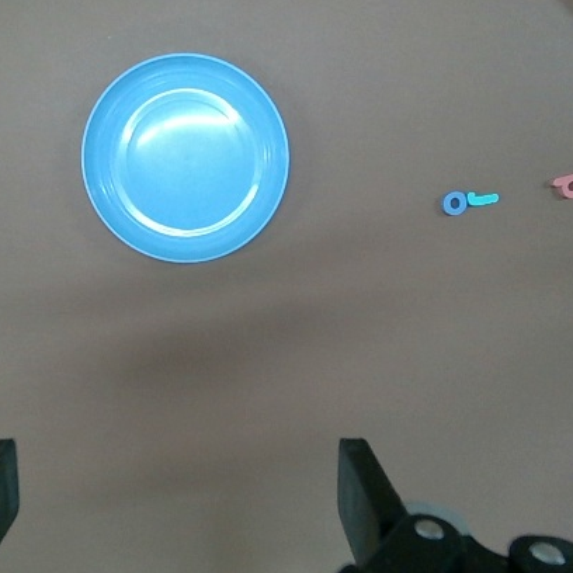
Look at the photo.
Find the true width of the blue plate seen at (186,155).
roughly 19.6 cm
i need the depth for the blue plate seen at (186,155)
53.7 cm from the camera.
